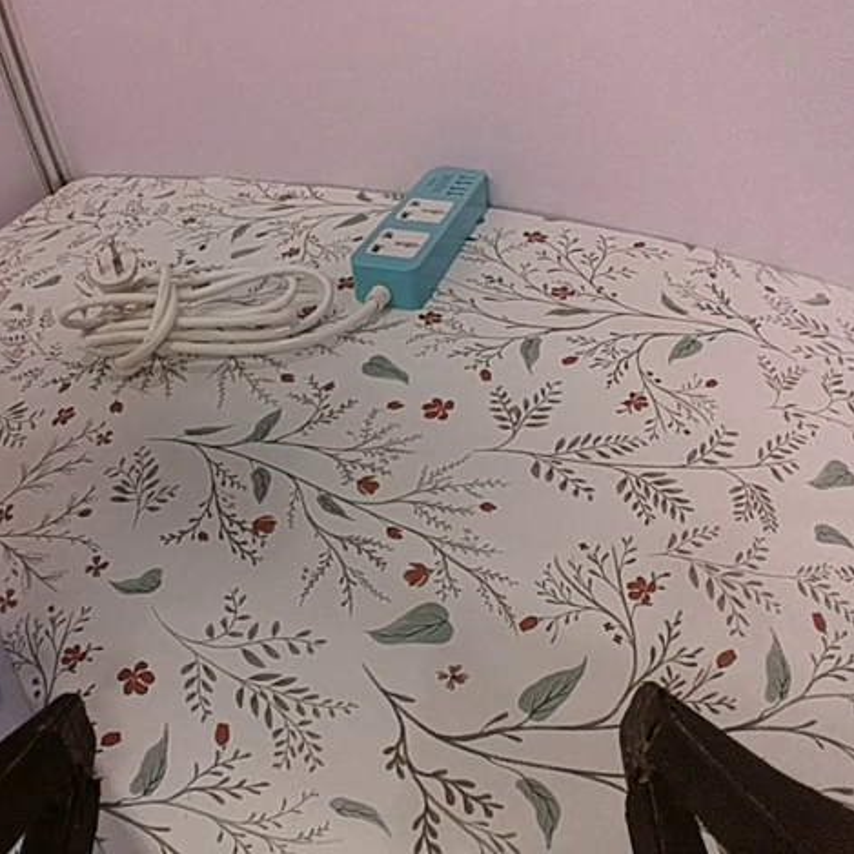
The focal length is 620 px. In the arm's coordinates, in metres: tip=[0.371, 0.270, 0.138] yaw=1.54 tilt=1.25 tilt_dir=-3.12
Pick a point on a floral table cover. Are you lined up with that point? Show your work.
Floral table cover: at (357, 589)
Spot straight below the gripper: (414, 835)
Offset right in the picture ~ -0.017 m
Offset up in the picture ~ 0.106 m
Picture right, in the arm's axes = (cos(yaw), sin(yaw)) = (cos(1.54), sin(1.54)) = (0.031, 1.000)
Picture up, in the arm's axes = (-sin(yaw), cos(yaw)) = (-1.000, 0.031)
Move = offset right * picture right + offset up * picture up = -0.017 * (0.031, 1.000) + 0.106 * (-1.000, 0.031) = (-0.107, -0.014) m
Target = tip + move = (0.371, 0.270) + (-0.107, -0.014) = (0.264, 0.256) m
Length of the move = sqrt((-0.107)**2 + (-0.014)**2) = 0.108 m
Lined up (within 0.02 m)? 0.108 >= 0.02, so no
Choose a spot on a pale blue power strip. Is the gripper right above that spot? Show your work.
Pale blue power strip: at (414, 244)
Spot straight below the gripper: (414, 835)
Offset right in the picture ~ 0.030 m
Offset up in the picture ~ 0.331 m
Picture right, in the arm's axes = (cos(yaw), sin(yaw)) = (cos(1.54), sin(1.54)) = (0.031, 1.000)
Picture up, in the arm's axes = (-sin(yaw), cos(yaw)) = (-1.000, 0.031)
Move = offset right * picture right + offset up * picture up = 0.030 * (0.031, 1.000) + 0.331 * (-1.000, 0.031) = (-0.330, 0.040) m
Target = tip + move = (0.371, 0.270) + (-0.330, 0.040) = (0.041, 0.310) m
Length of the move = sqrt((-0.330)**2 + 0.040**2) = 0.332 m
Lined up (within 0.02 m)? 0.332 >= 0.02, so no
